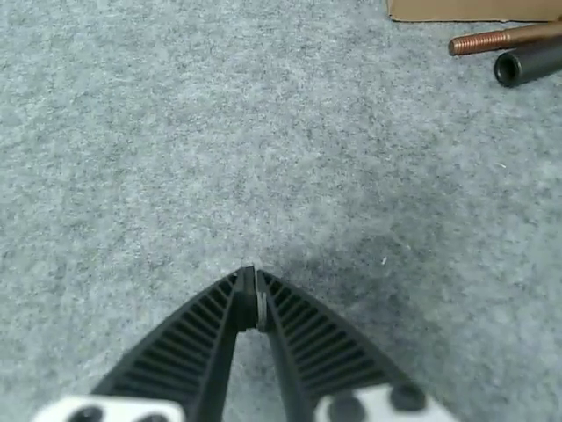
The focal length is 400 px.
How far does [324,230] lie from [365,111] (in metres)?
0.073

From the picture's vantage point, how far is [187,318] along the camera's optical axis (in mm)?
105

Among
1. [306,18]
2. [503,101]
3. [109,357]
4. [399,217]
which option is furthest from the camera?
[306,18]

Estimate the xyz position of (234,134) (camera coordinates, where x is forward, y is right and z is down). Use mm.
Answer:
(205, -24, -39)

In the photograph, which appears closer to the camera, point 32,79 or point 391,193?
point 391,193

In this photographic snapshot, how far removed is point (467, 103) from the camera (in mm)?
211

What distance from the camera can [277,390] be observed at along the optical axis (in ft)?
0.506

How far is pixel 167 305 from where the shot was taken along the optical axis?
16.9cm

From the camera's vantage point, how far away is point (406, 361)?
158 millimetres

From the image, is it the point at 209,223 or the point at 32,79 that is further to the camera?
the point at 32,79

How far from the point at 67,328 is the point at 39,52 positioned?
165 mm

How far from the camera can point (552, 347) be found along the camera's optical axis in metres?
0.160

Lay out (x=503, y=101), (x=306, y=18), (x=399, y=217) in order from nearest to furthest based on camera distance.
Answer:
(x=399, y=217) → (x=503, y=101) → (x=306, y=18)

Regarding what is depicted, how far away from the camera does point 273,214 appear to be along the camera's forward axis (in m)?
0.186

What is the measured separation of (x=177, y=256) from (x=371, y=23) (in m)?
0.177

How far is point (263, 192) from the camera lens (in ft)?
0.627

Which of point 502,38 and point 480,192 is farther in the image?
point 502,38

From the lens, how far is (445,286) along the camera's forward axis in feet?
0.561

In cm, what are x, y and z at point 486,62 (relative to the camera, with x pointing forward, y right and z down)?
(22.3, 11.6, -8.3)

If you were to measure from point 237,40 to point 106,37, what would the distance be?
0.078m

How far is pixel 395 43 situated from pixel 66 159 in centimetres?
19.1

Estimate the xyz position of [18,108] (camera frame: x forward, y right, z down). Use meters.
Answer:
(0.215, -0.141, -0.055)

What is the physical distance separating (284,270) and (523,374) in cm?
10.3
